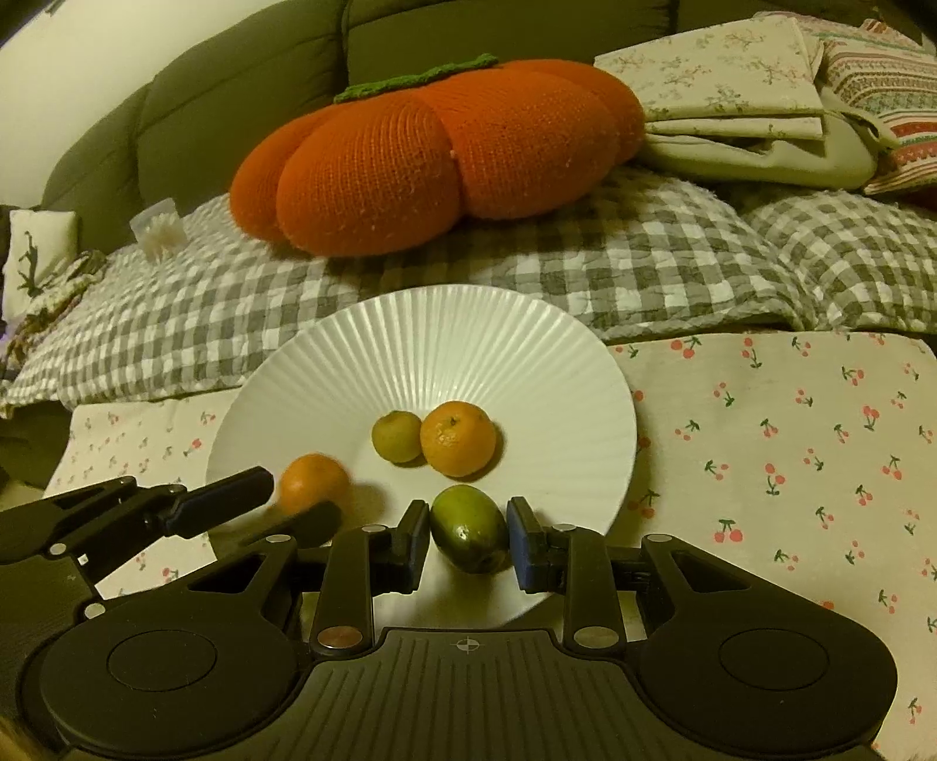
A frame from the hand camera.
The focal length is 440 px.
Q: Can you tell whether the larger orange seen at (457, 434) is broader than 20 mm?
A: yes
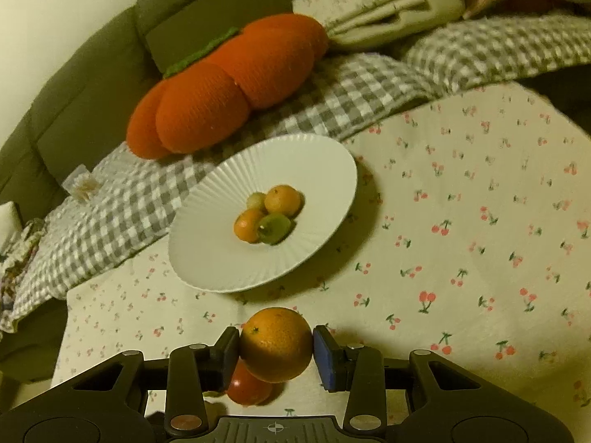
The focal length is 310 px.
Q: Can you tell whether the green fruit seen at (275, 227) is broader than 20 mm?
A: yes
